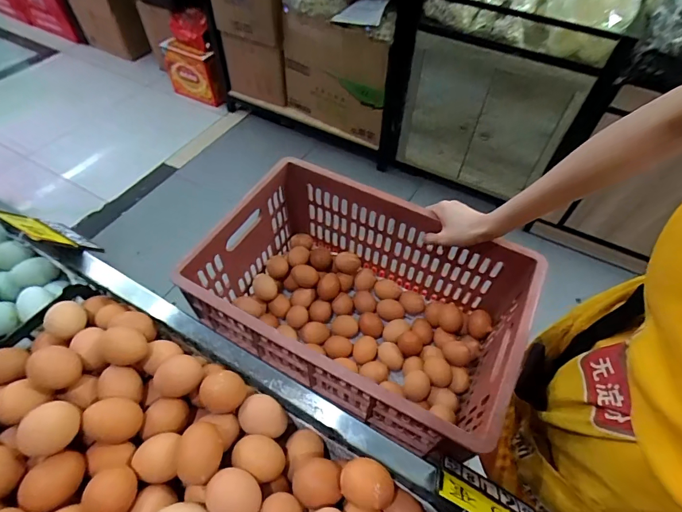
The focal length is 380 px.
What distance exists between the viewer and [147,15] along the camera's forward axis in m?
2.270

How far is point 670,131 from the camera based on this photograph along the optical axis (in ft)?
1.212

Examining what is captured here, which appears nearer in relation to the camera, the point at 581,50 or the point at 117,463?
the point at 117,463

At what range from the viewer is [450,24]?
1210 mm

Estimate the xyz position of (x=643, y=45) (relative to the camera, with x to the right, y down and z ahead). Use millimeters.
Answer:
(834, -582, 1055)

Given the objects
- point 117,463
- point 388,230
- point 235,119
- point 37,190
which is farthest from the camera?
point 235,119

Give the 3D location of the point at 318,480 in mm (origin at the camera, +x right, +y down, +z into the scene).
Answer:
(-22, 217, 368)

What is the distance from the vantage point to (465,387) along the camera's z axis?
648mm

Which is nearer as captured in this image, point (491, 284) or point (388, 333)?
point (491, 284)

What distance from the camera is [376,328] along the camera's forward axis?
72.5 centimetres

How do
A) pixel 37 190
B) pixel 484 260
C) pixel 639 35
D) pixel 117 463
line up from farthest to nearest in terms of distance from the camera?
pixel 37 190 → pixel 639 35 → pixel 484 260 → pixel 117 463

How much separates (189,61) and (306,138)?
81.2 centimetres

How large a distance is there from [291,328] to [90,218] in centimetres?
126.6

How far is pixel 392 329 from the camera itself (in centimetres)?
71.8

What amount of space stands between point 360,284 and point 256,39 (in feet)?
5.510

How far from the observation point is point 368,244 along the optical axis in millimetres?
732

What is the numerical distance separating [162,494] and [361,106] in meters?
1.563

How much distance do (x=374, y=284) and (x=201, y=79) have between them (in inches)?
74.21

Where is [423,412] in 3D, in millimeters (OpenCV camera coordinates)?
(93, 176, 429)

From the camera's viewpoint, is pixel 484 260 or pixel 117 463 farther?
pixel 484 260

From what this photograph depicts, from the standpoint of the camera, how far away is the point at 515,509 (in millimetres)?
415

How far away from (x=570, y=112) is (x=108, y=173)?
6.493 ft

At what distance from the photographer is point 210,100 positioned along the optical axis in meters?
2.267
